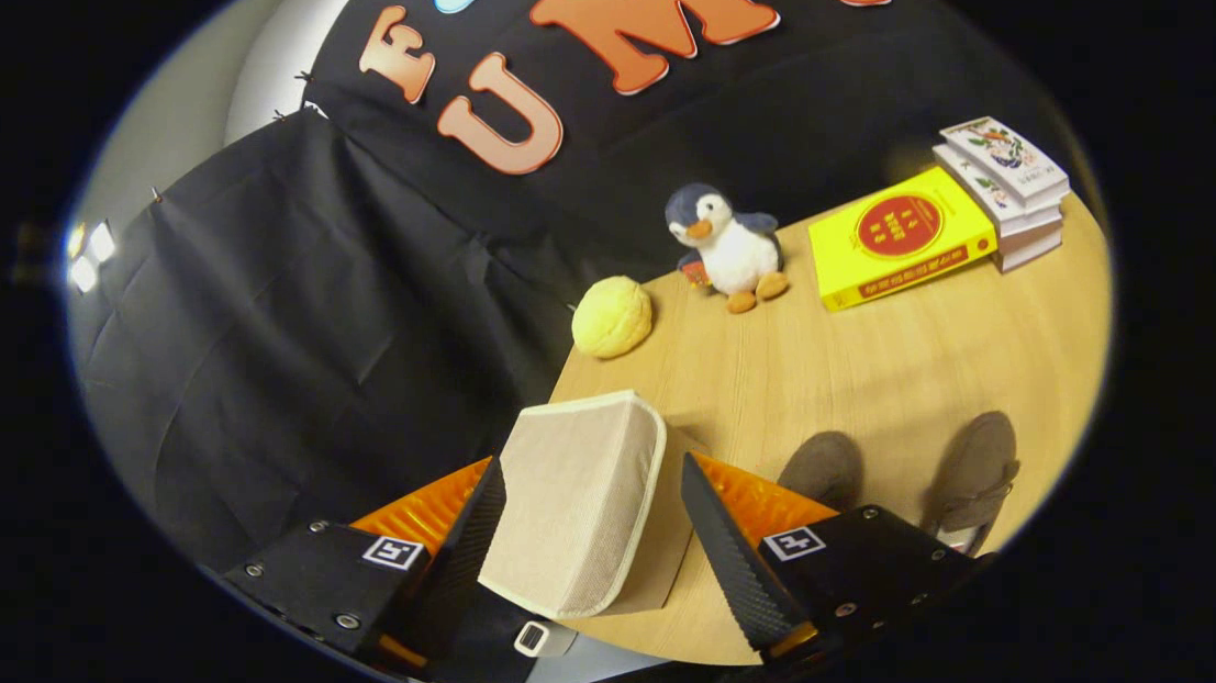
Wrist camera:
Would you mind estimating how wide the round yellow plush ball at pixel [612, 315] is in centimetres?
15.1
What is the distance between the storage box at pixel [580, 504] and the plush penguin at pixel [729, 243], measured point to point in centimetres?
45.1
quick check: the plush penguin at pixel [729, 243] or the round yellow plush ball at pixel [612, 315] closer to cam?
plush penguin
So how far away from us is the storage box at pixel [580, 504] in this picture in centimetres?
26.4
